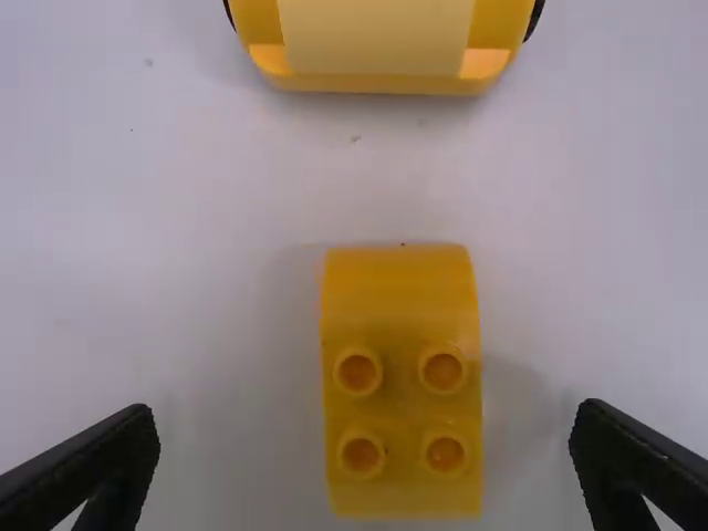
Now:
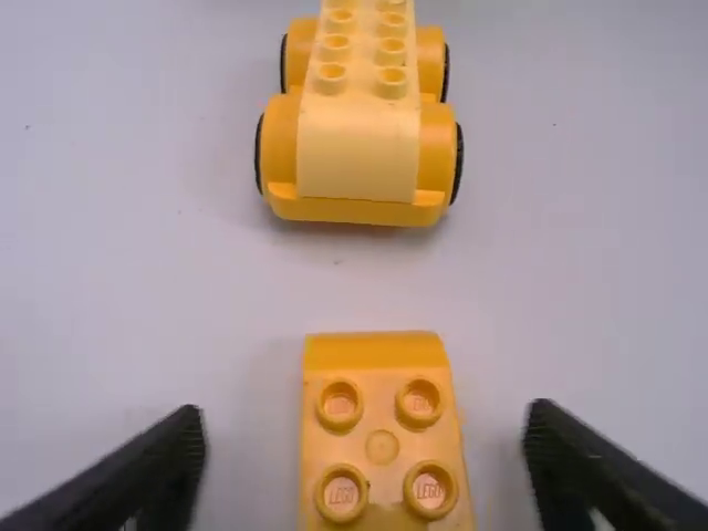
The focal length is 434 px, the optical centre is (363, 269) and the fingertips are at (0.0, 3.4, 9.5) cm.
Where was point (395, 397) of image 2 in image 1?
[415, 359]
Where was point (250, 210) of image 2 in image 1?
[233, 58]
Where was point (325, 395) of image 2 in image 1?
[345, 352]
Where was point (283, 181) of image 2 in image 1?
[269, 43]
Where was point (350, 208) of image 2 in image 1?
[366, 83]
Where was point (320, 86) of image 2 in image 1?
out of view
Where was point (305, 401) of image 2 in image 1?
[323, 360]
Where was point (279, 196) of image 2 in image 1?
[267, 69]
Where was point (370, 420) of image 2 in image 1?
[390, 379]
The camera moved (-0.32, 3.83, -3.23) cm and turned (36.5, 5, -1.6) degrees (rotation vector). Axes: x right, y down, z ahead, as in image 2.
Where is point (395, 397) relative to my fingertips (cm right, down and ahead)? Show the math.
Same point in image 1: (415, 359)
Lens distortion: small
Corrected for the turn = (415, 359) rotated by (-36.5, -5, 1.6) degrees = (382, 754)
Shift in y = 754 − 397 = 357 px
Pixels from centre = 754 − 269 = 485 px
Depth = (focal length × move down − pixels from centre × move ahead) / shift = (434 × 3.83 − 485 × (-3.23)) / 357 = (1662.22 − (-1566.55)) / 357 = 3228.77 / 357 = 9.0 cm
Right of the camera = (x − centre x) × depth / focal length = (395 − 363) × 9.0 / 434 = 0.7 cm
Down from the camera = (y − centre y) × depth / focal length = (397 − 269) × 9.0 / 434 = 2.7 cm
From the fingertips = (right, down, depth) − fingertips = (0.7, 2.7, 9.0) − (0.0, 3.4, 9.5) = (0.7, -0.7, -0.5) cm
Is that point where the fingertips would close? yes
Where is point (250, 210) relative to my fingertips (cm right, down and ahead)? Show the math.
Same point in image 1: (233, 58)
Lens distortion: small
Corrected for the turn = (233, 58) rotated by (-36.5, -5, 1.6) degrees = (205, 345)
Shift in y = 345 − 210 = 135 px
Pixels from centre = 345 − 269 = 76 px
Depth = (focal length × move down − pixels from centre × move ahead) / shift = (434 × 3.83 − 76 × (-3.23)) / 135 = (1662.22 − (-245.48)) / 135 = 1907.7 / 135 = 14.1 cm
Right of the camera = (x − centre x) × depth / focal length = (250 − 363) × 14.1 / 434 = -3.7 cm
Down from the camera = (y − centre y) × depth / focal length = (210 − 269) × 14.1 / 434 = -1.9 cm
From the fingertips = (right, down, depth) − fingertips = (-3.7, -1.9, 14.1) − (0.0, 3.4, 9.5) = (-3.7, -5.3, 4.6) cm
Is that point where the fingertips would close? no
